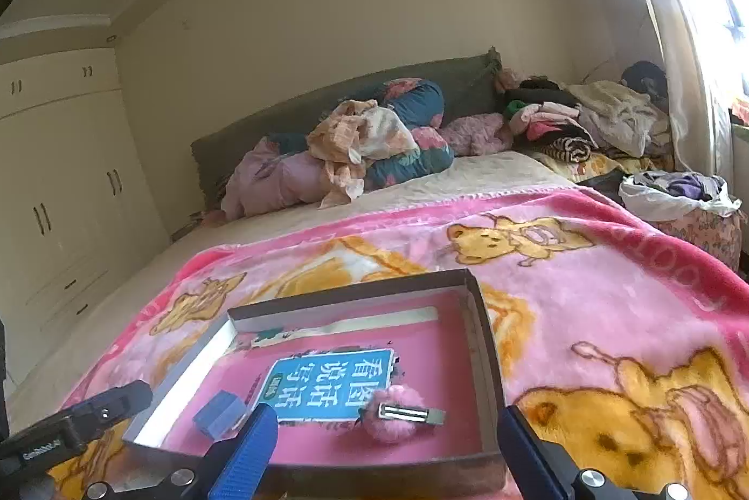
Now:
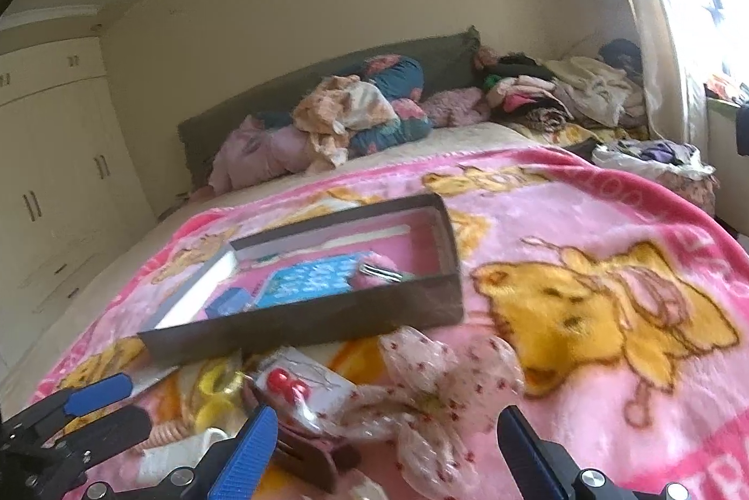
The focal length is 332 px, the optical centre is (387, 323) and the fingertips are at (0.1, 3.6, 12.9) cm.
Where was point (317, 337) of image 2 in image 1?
[325, 492]
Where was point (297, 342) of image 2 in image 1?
[301, 492]
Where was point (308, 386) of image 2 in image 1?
out of view
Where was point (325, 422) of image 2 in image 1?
out of view
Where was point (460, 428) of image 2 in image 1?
out of view
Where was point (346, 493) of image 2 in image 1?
out of view
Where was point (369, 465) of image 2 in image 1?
out of view
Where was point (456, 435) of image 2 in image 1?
out of view
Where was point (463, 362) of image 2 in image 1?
out of view
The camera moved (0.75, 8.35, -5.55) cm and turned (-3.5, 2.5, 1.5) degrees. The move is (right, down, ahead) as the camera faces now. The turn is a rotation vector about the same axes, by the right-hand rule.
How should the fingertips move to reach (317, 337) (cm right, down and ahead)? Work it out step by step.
Same point in image 1: (325, 492)
Lens distortion: too large to triangulate
Depth: about 24.0 cm
Right of the camera = (x - centre x) * depth / focal length = (317 - 387) * 24.0 / 332 = -5.1 cm
Down from the camera = (y - centre y) * depth / focal length = (337 - 323) * 24.0 / 332 = 1.0 cm
Offset = (right, down, depth) - fingertips = (-5.1, 1.0, 24.0) - (0.1, 3.6, 12.9) = (-5.2, -2.6, 11.1) cm
Between the fingers? no
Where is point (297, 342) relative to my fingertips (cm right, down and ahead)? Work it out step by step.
Same point in image 1: (301, 492)
Lens distortion: too large to triangulate
Depth: about 24.4 cm
Right of the camera: about -6.8 cm
Down from the camera: about 1.5 cm
Offset = (right, down, depth) - fingertips = (-6.8, 1.5, 24.4) - (0.1, 3.6, 12.9) = (-6.9, -2.1, 11.5) cm
Between the fingers? no
